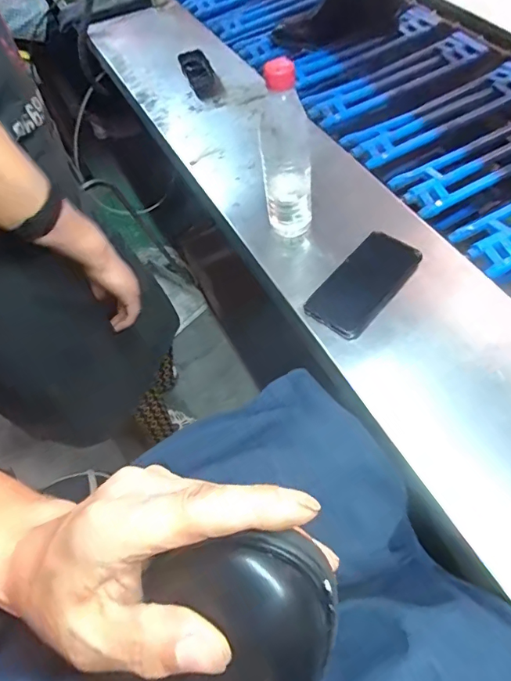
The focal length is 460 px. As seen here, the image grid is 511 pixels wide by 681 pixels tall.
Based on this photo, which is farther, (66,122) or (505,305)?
(66,122)

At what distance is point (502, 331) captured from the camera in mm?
547

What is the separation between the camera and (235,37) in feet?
3.73

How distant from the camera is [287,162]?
1.862 ft

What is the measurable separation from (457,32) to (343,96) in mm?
334

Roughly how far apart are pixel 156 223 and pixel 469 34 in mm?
1270

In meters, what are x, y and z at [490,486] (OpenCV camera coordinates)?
(0.235, 0.146, 0.457)

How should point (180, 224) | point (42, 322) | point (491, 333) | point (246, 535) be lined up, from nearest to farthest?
point (246, 535), point (491, 333), point (42, 322), point (180, 224)

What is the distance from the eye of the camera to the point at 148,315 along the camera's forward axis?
104.4 centimetres

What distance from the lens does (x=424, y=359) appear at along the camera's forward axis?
0.53 metres

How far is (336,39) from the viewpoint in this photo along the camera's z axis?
1.04m

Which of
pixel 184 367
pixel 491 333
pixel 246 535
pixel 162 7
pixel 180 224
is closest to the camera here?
pixel 246 535

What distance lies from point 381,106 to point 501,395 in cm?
67.5

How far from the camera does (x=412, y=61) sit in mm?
967

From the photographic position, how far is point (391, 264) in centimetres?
61.0

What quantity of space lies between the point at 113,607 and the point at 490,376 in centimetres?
46.5

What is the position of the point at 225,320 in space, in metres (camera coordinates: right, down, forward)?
(-0.097, -0.066, 1.512)

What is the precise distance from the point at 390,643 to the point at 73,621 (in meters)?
0.30

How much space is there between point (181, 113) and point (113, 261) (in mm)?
448

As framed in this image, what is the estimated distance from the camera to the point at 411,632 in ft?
1.21

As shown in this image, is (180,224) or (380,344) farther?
(180,224)

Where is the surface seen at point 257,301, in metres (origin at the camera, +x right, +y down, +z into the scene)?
(0.006, -0.122, 1.444)
